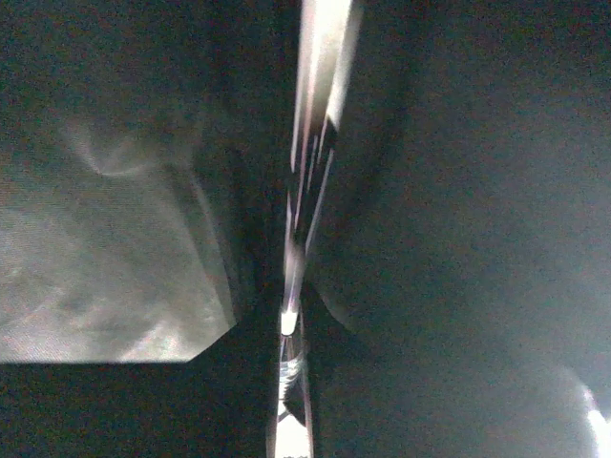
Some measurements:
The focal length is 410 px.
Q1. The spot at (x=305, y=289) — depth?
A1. 0.130 meters

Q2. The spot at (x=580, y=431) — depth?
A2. 0.031 meters

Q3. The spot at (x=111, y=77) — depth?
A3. 0.110 meters

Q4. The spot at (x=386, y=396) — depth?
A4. 0.032 meters

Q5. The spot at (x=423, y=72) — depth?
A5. 0.116 meters

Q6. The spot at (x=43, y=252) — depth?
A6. 0.131 meters

